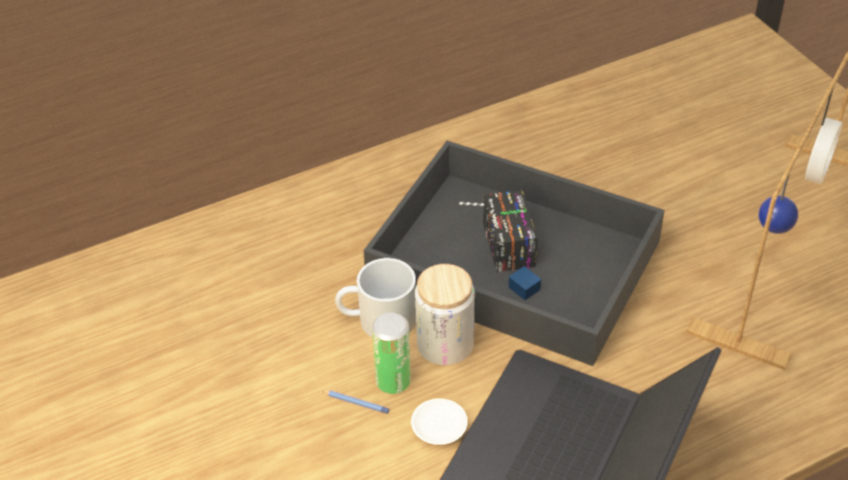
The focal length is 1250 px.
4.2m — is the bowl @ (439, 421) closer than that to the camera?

Yes.

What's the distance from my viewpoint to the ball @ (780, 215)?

Around 1.80m.

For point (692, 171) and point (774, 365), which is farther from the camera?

Point (692, 171), it's more distant.

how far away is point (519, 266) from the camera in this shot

2.06m from the camera.

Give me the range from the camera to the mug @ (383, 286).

It's 2.00m away.

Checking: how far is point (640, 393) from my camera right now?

1.86m or so.

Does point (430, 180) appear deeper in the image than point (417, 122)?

No.

